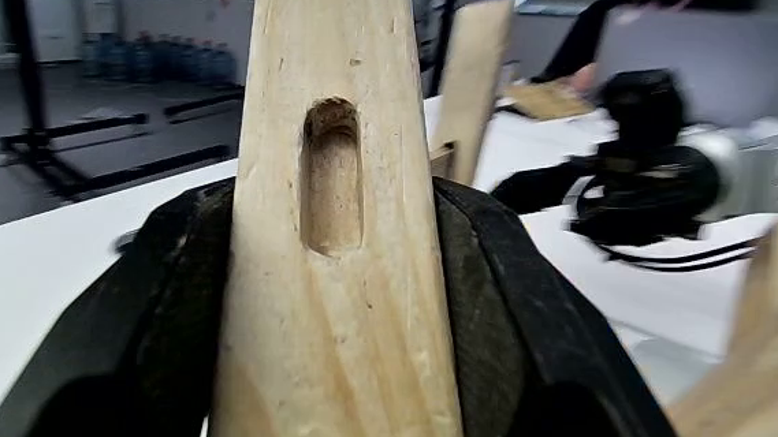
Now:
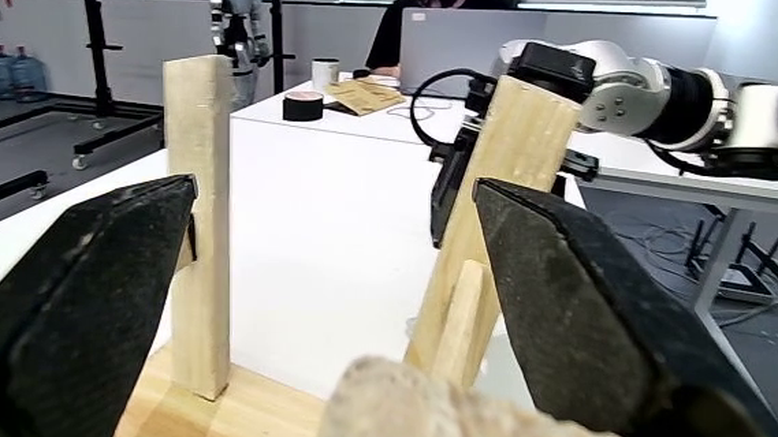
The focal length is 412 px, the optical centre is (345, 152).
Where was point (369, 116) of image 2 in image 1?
[548, 123]
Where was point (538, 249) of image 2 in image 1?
on the gripper
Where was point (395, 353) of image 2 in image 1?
hidden
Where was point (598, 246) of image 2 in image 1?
on the gripper
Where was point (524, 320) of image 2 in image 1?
on the gripper
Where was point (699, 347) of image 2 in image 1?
on the gripper
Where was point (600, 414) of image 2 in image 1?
on the gripper
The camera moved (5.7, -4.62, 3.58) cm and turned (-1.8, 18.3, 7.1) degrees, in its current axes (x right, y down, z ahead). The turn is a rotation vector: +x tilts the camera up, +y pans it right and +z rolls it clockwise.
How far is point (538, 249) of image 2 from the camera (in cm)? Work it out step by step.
Match in image 1: it moves with the camera, so can't triangulate
Estimated depth ≈ 7.1 cm
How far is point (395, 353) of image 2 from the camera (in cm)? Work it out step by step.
Match in image 1: hidden, so can't triangulate
Estimated depth ≈ 33.0 cm
